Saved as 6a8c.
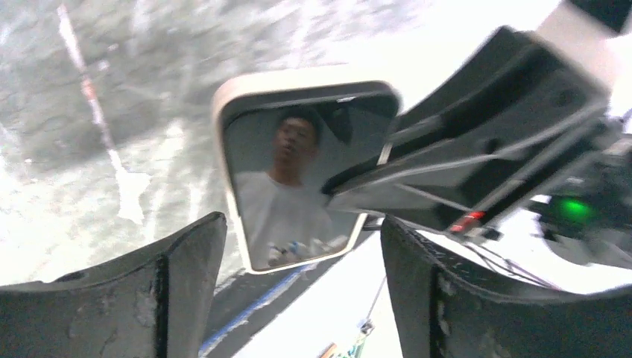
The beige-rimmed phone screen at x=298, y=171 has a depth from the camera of 13.8 centimeters.
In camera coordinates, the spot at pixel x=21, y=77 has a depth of 12.4 centimeters.
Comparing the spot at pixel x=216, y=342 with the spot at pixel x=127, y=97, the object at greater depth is the spot at pixel x=216, y=342.
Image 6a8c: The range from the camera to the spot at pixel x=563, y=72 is 13.5 centimeters.
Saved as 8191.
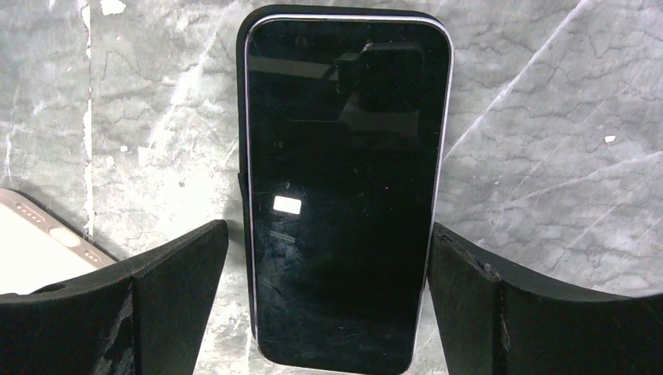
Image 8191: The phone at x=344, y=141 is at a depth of 12.1 centimeters.
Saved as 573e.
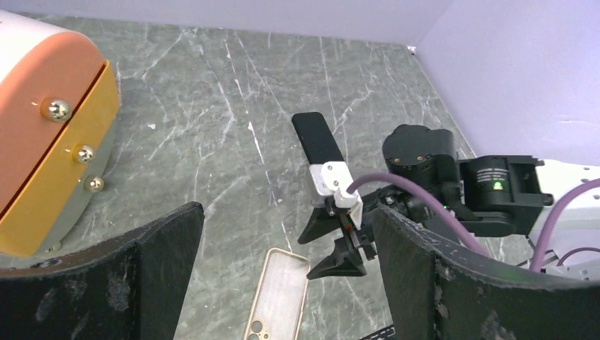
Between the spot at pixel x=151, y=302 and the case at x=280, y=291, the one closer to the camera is the spot at pixel x=151, y=302.
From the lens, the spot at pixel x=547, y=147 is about 72.4 centimeters away.
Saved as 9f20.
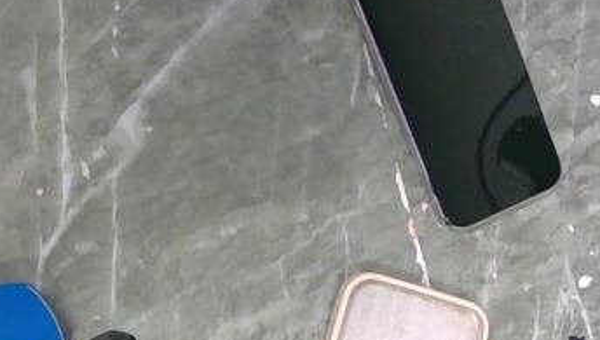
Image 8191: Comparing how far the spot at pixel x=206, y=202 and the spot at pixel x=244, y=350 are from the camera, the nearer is the spot at pixel x=206, y=202.
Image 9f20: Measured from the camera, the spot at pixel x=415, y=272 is 35.6 centimeters away.
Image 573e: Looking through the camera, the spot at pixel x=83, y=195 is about 39.7 centimeters away.
